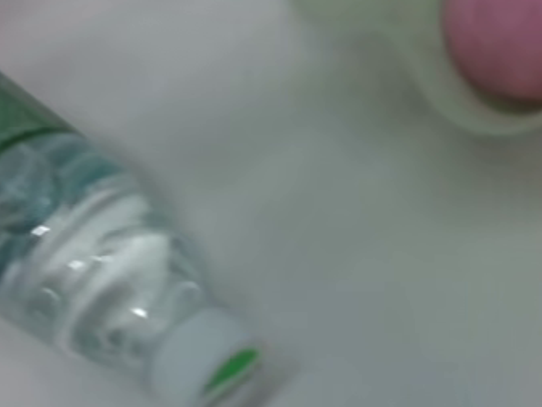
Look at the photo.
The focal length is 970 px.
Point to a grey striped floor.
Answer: not in this picture
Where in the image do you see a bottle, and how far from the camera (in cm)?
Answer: x=29, y=214, 29.2 cm
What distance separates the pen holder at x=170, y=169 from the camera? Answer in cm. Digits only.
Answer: no pen holder visible
